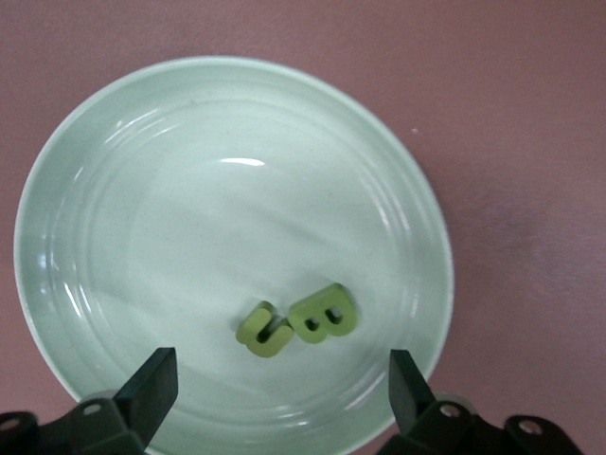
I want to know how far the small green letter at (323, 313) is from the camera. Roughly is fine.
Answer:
Approximately 181 mm.
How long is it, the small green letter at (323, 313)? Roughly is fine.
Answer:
Approximately 31 mm.
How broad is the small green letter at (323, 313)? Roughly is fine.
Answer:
Approximately 22 mm.
